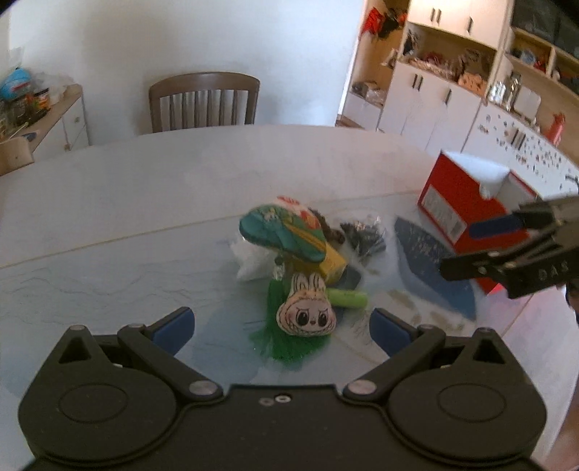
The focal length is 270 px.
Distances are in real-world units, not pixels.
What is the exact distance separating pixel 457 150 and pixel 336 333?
2.239 m

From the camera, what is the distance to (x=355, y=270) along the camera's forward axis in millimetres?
297

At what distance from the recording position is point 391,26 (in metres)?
2.078

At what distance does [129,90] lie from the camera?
0.842 m

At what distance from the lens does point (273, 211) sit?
225 mm

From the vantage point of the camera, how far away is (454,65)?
1.709 metres

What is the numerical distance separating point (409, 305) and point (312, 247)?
13.5cm

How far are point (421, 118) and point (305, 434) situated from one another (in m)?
2.595

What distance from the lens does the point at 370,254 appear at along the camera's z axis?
12.55 inches

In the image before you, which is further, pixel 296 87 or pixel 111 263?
pixel 296 87

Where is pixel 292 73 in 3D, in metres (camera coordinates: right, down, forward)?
(0.036, -0.832, 1.103)

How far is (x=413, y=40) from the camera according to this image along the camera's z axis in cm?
183.7

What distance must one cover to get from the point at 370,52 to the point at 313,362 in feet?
10.892

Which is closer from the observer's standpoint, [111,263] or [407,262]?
[111,263]

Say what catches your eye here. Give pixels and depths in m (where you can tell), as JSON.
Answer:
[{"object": "yellow box", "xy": [332, 262], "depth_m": 0.258}, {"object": "rabbit-face plush", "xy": [308, 308], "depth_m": 0.217}, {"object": "clear bag", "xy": [363, 235]}, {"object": "wooden chair", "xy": [204, 101], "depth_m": 0.963}, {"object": "white table", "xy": [144, 217], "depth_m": 0.307}, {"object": "open red box", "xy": [460, 202], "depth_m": 0.335}]

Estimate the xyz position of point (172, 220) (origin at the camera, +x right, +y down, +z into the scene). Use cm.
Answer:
(-13.8, -3.4, 31.1)

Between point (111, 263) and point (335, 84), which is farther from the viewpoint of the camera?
point (335, 84)

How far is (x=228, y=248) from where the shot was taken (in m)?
0.292
